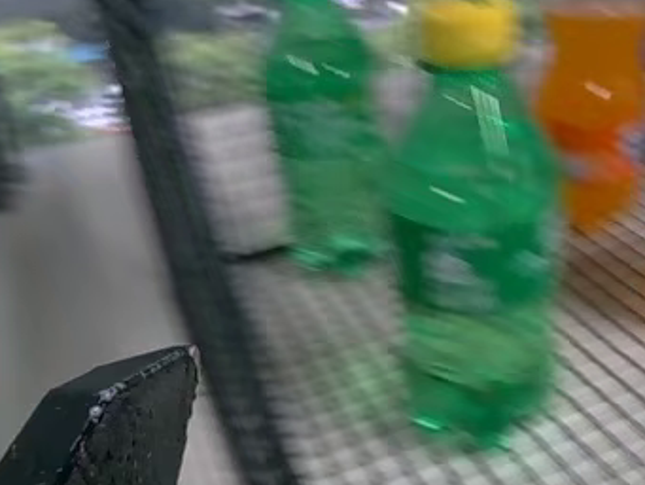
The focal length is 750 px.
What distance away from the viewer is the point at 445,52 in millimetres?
226

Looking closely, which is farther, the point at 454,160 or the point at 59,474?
the point at 454,160

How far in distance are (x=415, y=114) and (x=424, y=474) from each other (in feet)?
0.431

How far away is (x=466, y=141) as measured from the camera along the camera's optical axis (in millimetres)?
233

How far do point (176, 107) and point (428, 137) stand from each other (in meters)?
0.085

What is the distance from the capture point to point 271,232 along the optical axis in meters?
0.448

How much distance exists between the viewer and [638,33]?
354mm

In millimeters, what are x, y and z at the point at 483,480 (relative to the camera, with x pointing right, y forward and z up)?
(59, 264, -87)

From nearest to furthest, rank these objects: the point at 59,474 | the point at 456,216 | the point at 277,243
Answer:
1. the point at 59,474
2. the point at 456,216
3. the point at 277,243

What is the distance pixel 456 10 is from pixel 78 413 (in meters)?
0.184

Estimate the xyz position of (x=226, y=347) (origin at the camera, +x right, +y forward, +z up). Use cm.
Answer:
(-2.3, 18.0, -2.5)

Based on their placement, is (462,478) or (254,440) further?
(462,478)

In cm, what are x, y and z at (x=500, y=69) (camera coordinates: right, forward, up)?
(5.4, 22.9, 5.3)

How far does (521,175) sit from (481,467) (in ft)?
0.366

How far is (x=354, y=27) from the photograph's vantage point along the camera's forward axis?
1.215ft

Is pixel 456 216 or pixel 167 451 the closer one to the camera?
pixel 167 451

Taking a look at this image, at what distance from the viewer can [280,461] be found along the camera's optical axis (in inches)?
7.05

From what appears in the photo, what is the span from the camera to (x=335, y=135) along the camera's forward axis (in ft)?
1.204

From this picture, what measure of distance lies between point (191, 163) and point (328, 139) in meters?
0.191

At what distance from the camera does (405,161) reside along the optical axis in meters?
0.238

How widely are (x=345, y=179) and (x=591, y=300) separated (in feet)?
0.443

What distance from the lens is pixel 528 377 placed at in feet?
0.859

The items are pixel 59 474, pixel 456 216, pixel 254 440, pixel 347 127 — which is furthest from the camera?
pixel 347 127
